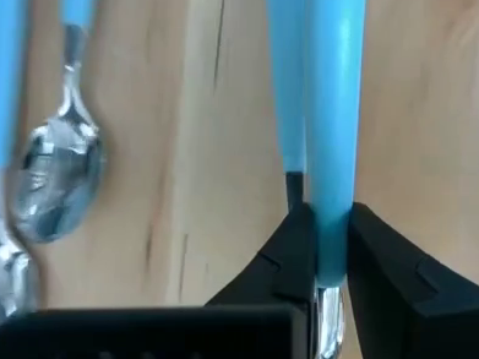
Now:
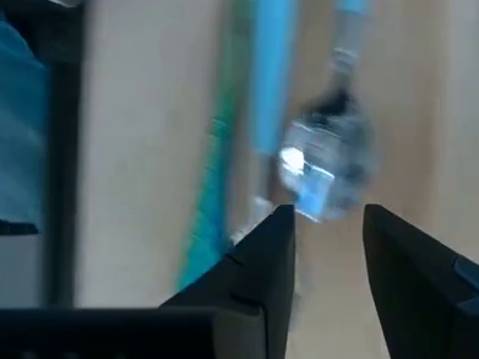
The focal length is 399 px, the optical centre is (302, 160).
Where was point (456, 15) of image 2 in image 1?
[187, 36]
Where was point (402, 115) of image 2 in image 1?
[137, 138]
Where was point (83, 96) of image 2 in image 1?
out of view
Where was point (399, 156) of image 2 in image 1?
[136, 179]
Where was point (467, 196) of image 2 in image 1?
[199, 222]
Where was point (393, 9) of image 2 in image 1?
[126, 25]
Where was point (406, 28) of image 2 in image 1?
[139, 47]
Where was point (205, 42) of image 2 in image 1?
out of view
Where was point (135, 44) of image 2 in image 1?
out of view
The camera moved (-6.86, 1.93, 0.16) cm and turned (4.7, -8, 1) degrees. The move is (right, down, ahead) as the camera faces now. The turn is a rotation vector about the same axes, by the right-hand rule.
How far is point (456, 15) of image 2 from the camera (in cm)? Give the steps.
In image 1: (187, 36)
Lens distortion: small
With the camera's turn undone = (187, 36) rotated by (-4.7, 8, -1) degrees = (245, 76)
Shift in x = 245 − 456 = -211 px
Pixels from centre = 245 − 302 = -57 px
Depth = (focal length × move right − pixels from centre × move ahead) / shift = (399 × (-6.86) − (-57) × 0.16) / (-211) = (-2737.14 − (-9.12)) / (-211) = -2728.02 / (-211) = 12.9 cm
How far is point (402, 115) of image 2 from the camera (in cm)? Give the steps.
In image 1: (137, 138)
Lens distortion: small
With the camera's turn undone = (137, 138) rotated by (-4.7, 8, -1) degrees = (199, 173)
Shift in x = 199 − 402 = -203 px
Pixels from centre = 199 − 302 = -103 px
Depth = (focal length × move right − pixels from centre × move ahead) / shift = (399 × (-6.86) − (-103) × 0.16) / (-203) = (-2737.14 − (-16.48)) / (-203) = -2720.66 / (-203) = 13.4 cm
